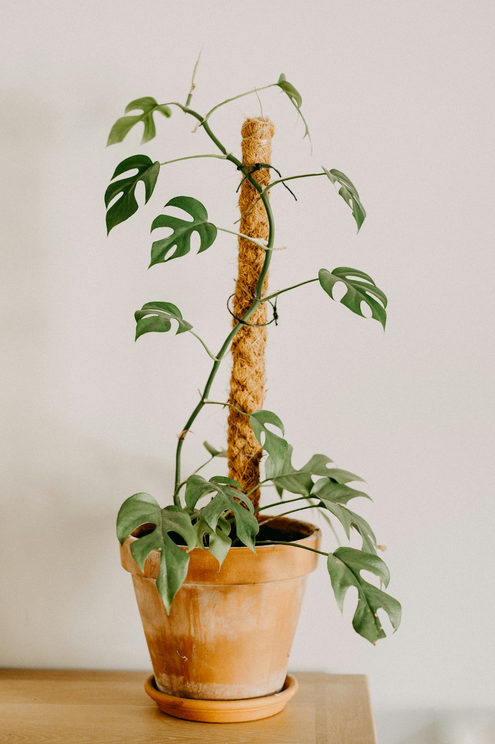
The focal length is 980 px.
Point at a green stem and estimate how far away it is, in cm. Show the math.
Pixel: (256, 299)
Edges: (179, 504), (241, 165)
Apparent size = sqrt((241 - 179)^2 + (504 - 165)^2) = 345 px
Actual size: about 33.6 cm
Distance from the camera = focal length * actual size / apparent size = 980 * 33.6 / 345 = 95.4 cm
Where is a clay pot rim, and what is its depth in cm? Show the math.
Pixel: (241, 559)
Edges: (126, 570), (317, 553)
Apparent size = sqrt((317 - 126)^2 + (570 - 553)^2) = 192 px
Actual size: about 18.0 cm
Distance from the camera = focal length * actual size / apparent size = 980 * 18.0 / 192 = 91.9 cm
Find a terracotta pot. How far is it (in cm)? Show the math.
Pixel: (227, 617)
Edges: (155, 676), (320, 539)
Apparent size = sqrt((320 - 155)^2 + (676 - 539)^2) = 214 px
Actual size: about 20.4 cm
Distance from the camera = focal length * actual size / apparent size = 980 * 20.4 / 214 = 93.4 cm
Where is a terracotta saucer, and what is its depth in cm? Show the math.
Pixel: (223, 705)
Edges: (158, 705), (285, 704)
Apparent size = sqrt((285 - 158)^2 + (705 - 704)^2) = 127 px
Actual size: about 12.3 cm
Distance from the camera = focal length * actual size / apparent size = 980 * 12.3 / 127 = 94.9 cm
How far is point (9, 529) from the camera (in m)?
1.125
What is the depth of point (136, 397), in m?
1.115
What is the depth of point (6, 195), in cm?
112.2
